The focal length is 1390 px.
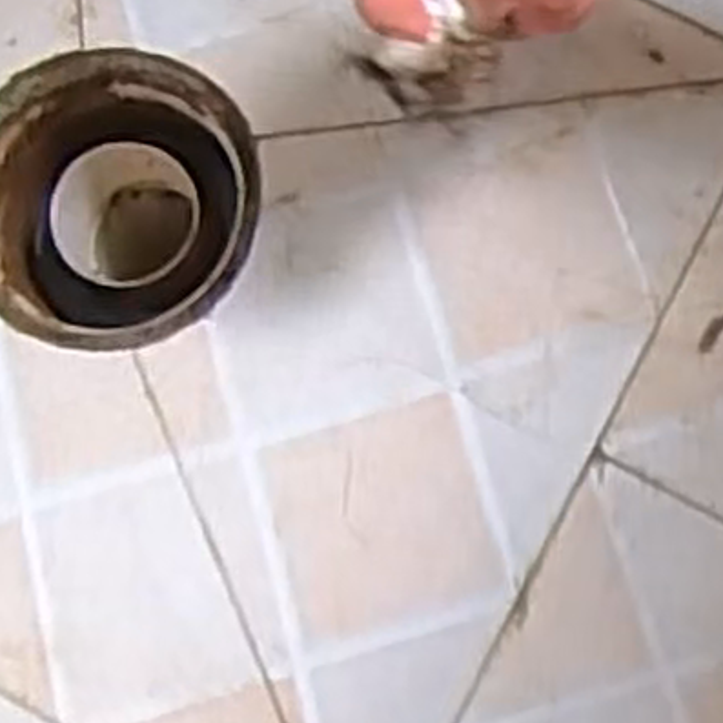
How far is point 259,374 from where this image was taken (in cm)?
46.9

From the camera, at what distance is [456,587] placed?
44.8 centimetres

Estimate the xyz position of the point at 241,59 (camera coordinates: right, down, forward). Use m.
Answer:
(-0.043, -0.108, 0.490)

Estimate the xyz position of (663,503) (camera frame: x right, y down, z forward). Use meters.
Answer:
(0.097, 0.045, 0.446)

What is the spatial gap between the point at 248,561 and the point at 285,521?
17 millimetres

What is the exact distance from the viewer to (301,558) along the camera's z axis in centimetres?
45.5

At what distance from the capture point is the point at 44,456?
469 mm

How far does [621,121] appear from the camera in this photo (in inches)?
18.55

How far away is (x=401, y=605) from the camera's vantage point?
17.63 inches

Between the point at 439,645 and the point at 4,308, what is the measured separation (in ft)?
0.607

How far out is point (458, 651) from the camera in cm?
44.3

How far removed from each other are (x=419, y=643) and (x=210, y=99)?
20.0 centimetres

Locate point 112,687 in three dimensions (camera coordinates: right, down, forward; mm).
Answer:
(-76, 100, 451)

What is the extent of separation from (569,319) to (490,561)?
0.271ft

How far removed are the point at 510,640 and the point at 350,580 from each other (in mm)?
54

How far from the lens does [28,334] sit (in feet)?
1.576

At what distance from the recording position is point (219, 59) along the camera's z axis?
1.613 ft

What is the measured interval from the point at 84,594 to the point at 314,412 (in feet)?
0.299
